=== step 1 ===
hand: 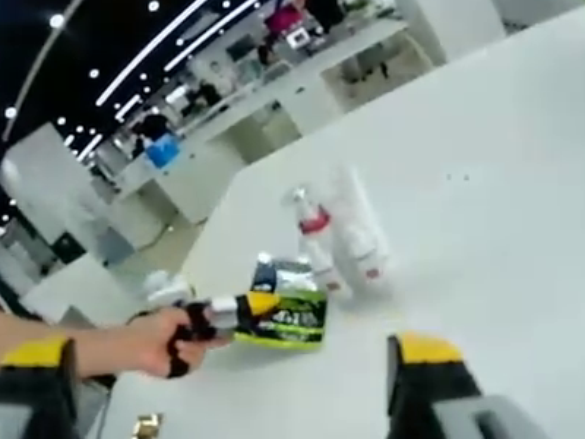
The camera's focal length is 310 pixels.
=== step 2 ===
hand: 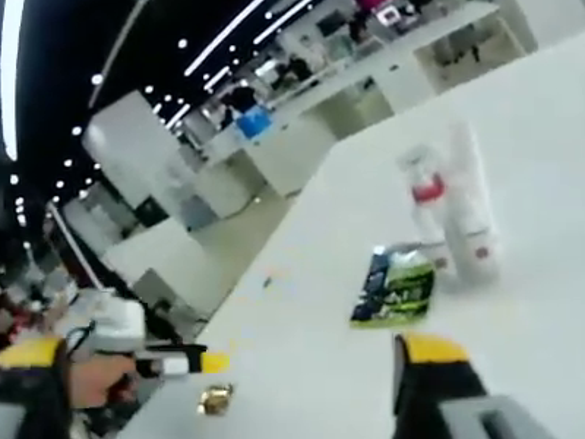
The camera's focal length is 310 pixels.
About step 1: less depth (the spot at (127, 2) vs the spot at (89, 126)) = spot at (127, 2)
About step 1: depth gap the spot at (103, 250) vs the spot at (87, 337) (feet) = 11.9
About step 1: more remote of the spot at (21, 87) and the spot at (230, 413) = spot at (21, 87)
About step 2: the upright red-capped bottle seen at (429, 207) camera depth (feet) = 1.0
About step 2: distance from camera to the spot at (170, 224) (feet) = 7.0
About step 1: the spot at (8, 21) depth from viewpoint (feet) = 4.5
